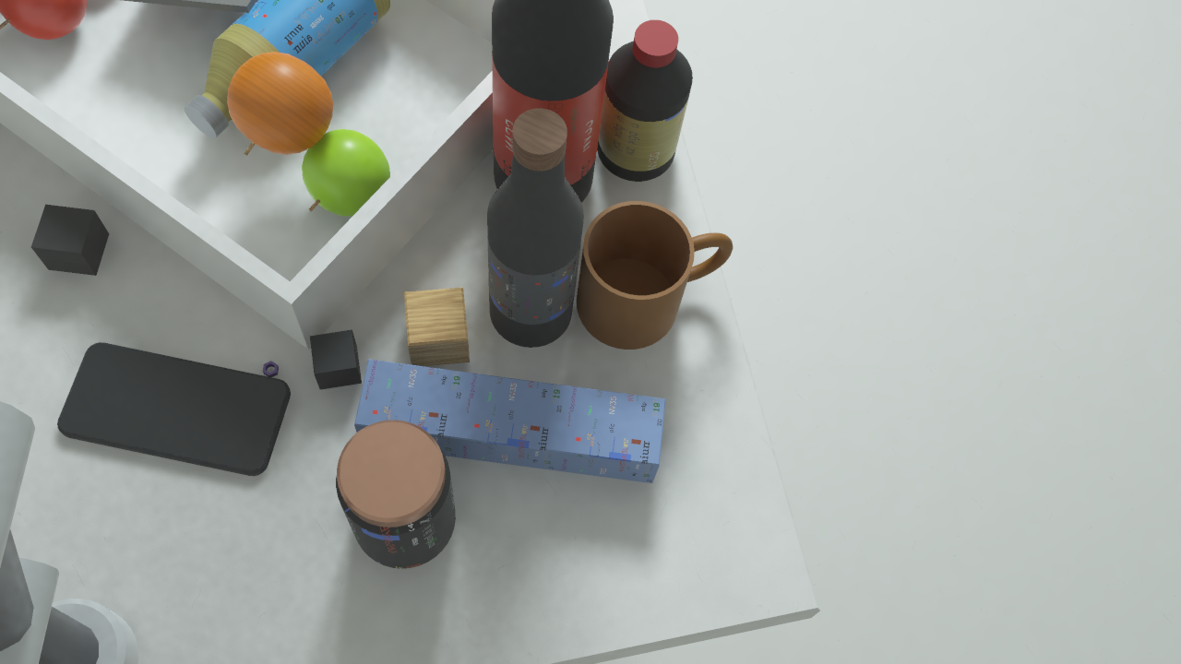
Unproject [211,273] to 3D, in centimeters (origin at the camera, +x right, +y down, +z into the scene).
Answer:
(-26.9, -4.2, 84.5)

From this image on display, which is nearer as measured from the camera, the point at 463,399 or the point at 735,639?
the point at 463,399

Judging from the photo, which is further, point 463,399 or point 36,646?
point 463,399

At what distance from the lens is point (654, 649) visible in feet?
2.600

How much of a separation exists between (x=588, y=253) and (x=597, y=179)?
0.106 m

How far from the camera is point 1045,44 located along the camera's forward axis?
1.980 meters

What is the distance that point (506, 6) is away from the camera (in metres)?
0.720

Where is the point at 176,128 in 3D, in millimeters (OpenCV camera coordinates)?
(-313, -154, 903)

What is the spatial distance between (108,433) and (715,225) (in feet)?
3.759

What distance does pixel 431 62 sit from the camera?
0.943m

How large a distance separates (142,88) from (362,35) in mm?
173

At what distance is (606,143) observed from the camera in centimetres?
89.1

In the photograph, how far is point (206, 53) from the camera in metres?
0.932

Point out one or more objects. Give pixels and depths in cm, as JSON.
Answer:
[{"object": "jar", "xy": [397, 493], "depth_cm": 68.6}, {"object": "phone", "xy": [175, 409], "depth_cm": 80.7}]

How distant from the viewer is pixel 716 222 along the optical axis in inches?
70.82

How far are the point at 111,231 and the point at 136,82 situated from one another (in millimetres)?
128

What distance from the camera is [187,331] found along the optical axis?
0.840 meters

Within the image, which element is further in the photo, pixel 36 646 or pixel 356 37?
pixel 356 37
